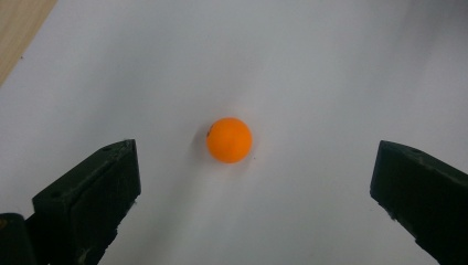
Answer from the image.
### From where this photo was taken, how far away is the orange ball? (Unit: cm) A rough figure will do.
Relative to the camera, the orange ball sits at a depth of 20 centimeters.

### Let's figure out how wide the orange ball is. (Unit: cm) A rough figure will do.
A gripper closing on the orange ball needs an opening of about 4 centimeters.

